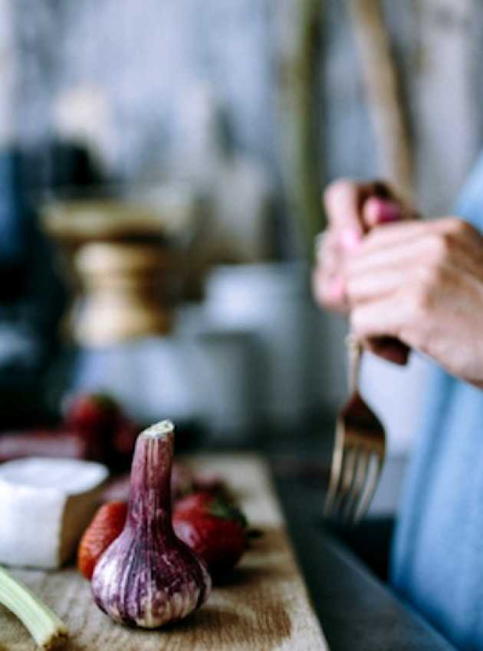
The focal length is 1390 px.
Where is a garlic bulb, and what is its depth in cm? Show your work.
Location: (149, 547)
Opposite edges: (146, 627), (154, 425)
Span in pixels = √((154 − 146)² + (627 − 425)²) = 202 px
Actual span ≈ 8.2 cm
Distance = focal length × actual span / span in pixels = 1390 × 8.2 / 202 = 56.4 cm
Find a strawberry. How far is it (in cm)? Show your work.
Location: (211, 531)
Opposite edges: (186, 497), (235, 563)
Span in pixels = √((235 − 186)² + (563 − 497)²) = 82 px
Actual span ≈ 3.7 cm
Distance = focal length × actual span / span in pixels = 1390 × 3.7 / 82 = 62.7 cm
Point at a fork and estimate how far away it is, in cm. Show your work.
Location: (354, 451)
Opposite edges: (351, 523), (360, 342)
Span in pixels = √((360 − 351)² + (523 − 342)²) = 181 px
Actual span ≈ 9.3 cm
Distance = focal length × actual span / span in pixels = 1390 × 9.3 / 181 = 71.4 cm
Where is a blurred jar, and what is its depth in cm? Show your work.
Location: (271, 330)
Opposite edges: (248, 266), (296, 426)
Span in pixels = √((296 − 248)² + (426 − 266)²) = 167 px
Actual span ≈ 15.2 cm
Distance = focal length × actual span / span in pixels = 1390 × 15.2 / 167 = 126.5 cm
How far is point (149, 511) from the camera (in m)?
0.569
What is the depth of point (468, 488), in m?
0.658
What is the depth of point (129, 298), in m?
1.149
